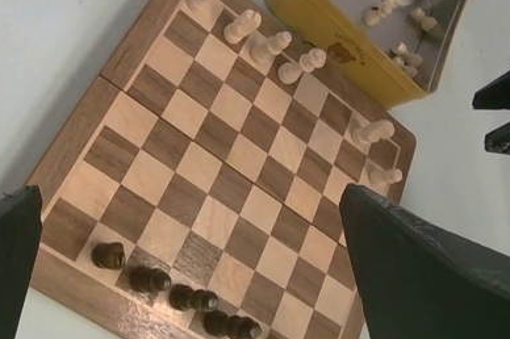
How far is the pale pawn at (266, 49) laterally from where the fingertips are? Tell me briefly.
Just about 60 mm to the right.
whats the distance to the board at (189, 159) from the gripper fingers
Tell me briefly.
Close to 231 mm.
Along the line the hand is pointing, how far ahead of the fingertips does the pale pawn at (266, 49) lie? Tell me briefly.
Approx. 233 mm.
